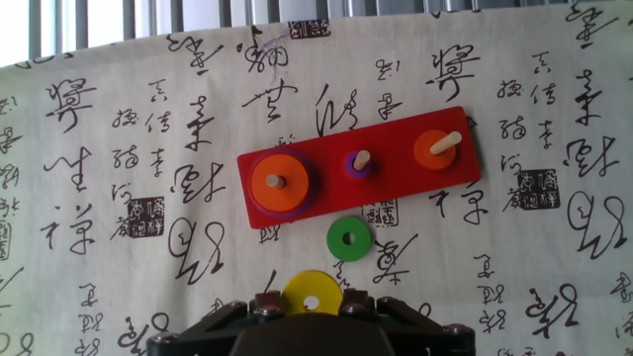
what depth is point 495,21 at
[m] Around 0.352 m.
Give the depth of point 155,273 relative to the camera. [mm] Around 347 mm.
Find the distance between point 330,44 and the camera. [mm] Around 358 mm.
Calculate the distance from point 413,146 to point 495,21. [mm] Around 119 mm.
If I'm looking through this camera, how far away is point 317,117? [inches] Around 14.2 in.
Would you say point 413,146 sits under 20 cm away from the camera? No.
